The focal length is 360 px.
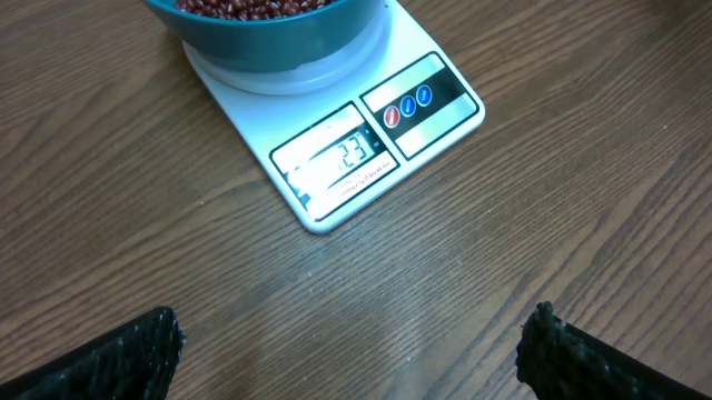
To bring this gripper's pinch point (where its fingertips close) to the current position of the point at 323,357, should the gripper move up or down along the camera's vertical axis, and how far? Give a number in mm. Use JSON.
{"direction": "down", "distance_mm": 62}

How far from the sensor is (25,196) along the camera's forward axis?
24.0cm

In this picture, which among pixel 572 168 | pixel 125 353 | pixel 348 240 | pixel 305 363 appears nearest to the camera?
pixel 125 353

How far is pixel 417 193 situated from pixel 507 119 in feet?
0.304

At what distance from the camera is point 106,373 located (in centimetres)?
6.9

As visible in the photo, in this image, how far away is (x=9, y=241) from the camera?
0.759ft

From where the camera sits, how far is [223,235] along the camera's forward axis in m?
0.238

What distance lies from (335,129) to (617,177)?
0.680 ft

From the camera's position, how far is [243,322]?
22.3 centimetres

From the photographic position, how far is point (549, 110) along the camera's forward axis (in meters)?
0.274

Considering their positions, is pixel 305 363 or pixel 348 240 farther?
pixel 348 240

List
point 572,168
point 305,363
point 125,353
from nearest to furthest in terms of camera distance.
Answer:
point 125,353, point 305,363, point 572,168

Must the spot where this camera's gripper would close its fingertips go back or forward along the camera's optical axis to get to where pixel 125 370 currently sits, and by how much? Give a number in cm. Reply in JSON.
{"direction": "back", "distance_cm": 2.0}

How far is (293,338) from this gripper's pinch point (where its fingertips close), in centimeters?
14.2

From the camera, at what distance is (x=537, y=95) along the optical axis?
0.277m

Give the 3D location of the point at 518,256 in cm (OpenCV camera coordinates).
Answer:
(10.8, 3.7, 24.2)

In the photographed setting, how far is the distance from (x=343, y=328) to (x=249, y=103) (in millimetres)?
159

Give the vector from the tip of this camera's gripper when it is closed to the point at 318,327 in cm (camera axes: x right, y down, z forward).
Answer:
(-2.4, 4.5, 12.9)

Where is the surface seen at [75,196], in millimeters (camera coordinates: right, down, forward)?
(-191, -3, 241)

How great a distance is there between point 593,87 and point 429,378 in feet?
0.823

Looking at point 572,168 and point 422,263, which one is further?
point 572,168

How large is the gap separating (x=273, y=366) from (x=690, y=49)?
402 millimetres

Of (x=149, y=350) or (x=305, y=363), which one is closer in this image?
(x=149, y=350)

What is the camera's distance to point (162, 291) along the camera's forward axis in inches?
8.91

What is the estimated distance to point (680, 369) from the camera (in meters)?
0.225

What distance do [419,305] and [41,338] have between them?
23.2 cm

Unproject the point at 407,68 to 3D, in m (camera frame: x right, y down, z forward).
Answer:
(0.035, -0.094, 0.254)
